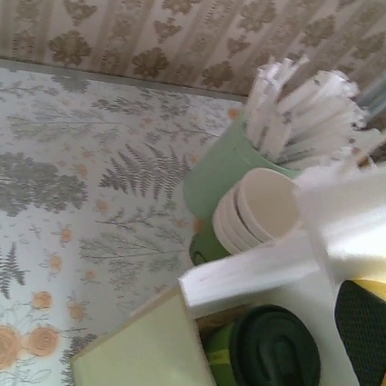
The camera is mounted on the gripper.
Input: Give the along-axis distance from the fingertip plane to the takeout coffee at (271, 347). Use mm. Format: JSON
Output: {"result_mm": 135}
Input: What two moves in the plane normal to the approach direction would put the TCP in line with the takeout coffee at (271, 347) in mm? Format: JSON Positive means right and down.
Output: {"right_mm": 96, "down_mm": 199}
